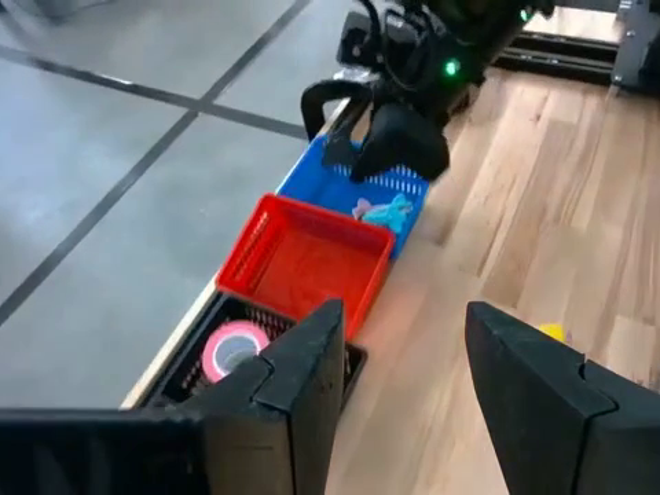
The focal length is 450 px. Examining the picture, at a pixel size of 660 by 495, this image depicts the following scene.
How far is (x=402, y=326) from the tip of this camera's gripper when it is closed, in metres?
0.344

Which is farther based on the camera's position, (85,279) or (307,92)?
(85,279)

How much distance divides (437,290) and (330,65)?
2.022 m

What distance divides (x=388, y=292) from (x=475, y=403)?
140mm

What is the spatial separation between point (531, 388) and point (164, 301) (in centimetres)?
165.0

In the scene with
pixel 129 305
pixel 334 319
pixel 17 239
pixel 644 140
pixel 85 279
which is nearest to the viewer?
pixel 334 319

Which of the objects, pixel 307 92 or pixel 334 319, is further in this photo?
pixel 307 92

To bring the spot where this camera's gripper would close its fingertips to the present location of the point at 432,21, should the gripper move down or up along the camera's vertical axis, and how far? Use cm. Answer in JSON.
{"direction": "up", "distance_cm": 18.9}

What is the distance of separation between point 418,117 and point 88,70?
2.850 meters

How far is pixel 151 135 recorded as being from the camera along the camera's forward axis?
7.139ft

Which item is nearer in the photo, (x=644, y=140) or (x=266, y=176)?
(x=644, y=140)

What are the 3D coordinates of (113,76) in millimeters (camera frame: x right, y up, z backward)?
(-1184, 942, -2543)

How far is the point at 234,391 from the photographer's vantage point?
0.065 meters

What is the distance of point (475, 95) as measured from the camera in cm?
60.3

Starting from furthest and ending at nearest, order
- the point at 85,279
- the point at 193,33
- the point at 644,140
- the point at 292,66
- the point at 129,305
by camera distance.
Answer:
the point at 193,33, the point at 292,66, the point at 85,279, the point at 129,305, the point at 644,140

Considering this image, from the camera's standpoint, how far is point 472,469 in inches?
14.08

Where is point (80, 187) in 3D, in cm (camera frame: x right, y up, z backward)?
(-109.5, 26.4, -204.9)

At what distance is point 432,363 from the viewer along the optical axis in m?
0.414

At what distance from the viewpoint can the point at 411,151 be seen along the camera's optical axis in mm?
316

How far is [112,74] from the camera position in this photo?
255.5 centimetres

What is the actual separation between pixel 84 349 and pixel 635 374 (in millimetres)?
1618

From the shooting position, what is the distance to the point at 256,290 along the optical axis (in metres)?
0.492

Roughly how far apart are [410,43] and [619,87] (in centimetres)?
40.7

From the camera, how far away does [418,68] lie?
0.339 meters

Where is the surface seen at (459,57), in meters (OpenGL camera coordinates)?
(0.098, 0.143, -0.327)

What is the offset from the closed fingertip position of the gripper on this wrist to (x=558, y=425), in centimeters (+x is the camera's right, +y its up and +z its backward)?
(1.4, -0.6, 4.6)

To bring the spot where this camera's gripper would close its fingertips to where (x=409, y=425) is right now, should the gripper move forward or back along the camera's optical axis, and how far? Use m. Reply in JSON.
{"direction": "forward", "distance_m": 0.279}
